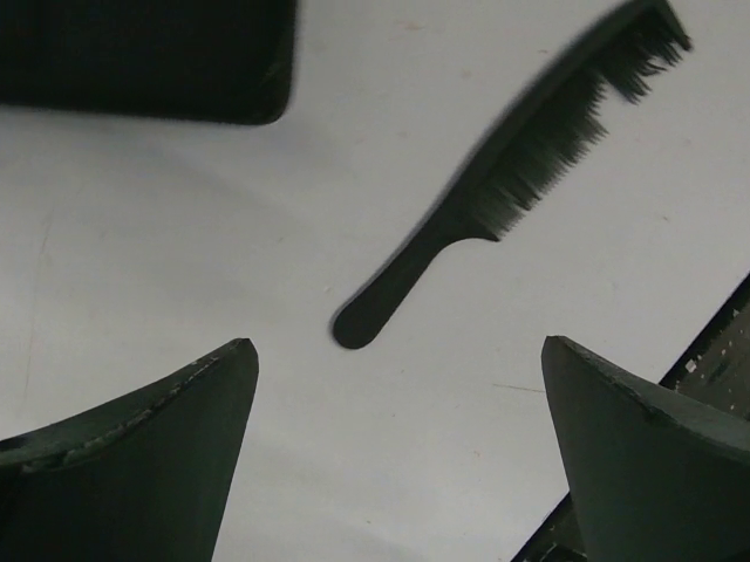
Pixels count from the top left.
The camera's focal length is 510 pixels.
> Gripper needs to go left or right to reach the black case located at x=186, y=59?
left
> how far in front of the tool tip is the straight black comb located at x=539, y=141, along the approach
10.5cm
> am I lined up on the straight black comb to within 3.6cm
(Y/N)
N
